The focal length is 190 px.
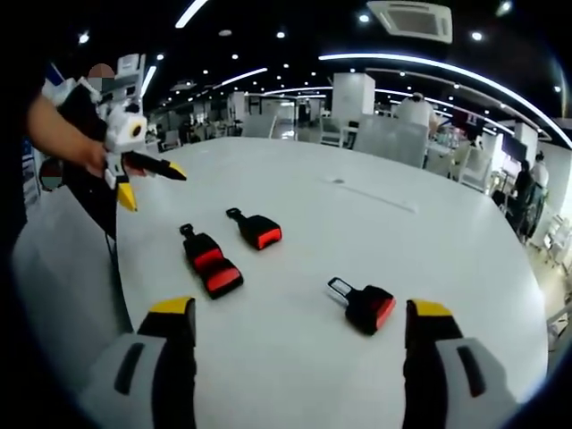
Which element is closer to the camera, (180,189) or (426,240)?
(426,240)

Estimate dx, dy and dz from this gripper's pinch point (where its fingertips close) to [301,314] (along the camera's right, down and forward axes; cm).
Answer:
(0.7, 5.0, 7.8)

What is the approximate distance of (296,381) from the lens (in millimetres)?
133

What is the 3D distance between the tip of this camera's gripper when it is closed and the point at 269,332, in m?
0.089

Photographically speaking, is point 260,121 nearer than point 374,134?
No

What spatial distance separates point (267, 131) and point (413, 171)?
1.208m

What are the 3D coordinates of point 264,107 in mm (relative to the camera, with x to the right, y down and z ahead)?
(-983, -3940, 5767)

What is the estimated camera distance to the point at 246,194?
0.490 m

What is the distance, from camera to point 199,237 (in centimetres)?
27.9

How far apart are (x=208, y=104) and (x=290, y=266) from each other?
24.337 ft

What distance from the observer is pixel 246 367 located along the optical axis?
0.143m

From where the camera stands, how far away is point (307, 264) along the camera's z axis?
0.275 m

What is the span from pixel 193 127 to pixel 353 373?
22.360 feet

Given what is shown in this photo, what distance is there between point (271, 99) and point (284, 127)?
1.332m

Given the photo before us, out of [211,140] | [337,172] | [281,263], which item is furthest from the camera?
[211,140]

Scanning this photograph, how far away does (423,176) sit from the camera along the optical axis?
737mm

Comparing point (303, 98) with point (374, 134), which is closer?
point (374, 134)

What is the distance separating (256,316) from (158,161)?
297mm

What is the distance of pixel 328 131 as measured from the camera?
3075mm

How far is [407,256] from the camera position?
284 mm

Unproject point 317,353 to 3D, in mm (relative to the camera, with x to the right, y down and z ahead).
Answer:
(27, 139, 159)

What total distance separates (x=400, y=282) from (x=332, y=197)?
0.288 metres

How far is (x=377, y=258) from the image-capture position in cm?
28.3

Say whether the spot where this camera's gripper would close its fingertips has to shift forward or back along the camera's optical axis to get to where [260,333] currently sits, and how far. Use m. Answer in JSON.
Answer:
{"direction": "forward", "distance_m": 0.054}

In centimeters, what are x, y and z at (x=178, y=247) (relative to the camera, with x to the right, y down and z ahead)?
(-20.7, 5.0, 29.7)

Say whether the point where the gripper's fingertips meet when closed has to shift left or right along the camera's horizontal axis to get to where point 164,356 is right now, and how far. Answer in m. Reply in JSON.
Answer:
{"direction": "left", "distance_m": 0.057}

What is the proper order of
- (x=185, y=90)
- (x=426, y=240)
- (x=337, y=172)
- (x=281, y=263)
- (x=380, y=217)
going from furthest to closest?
1. (x=185, y=90)
2. (x=337, y=172)
3. (x=380, y=217)
4. (x=426, y=240)
5. (x=281, y=263)
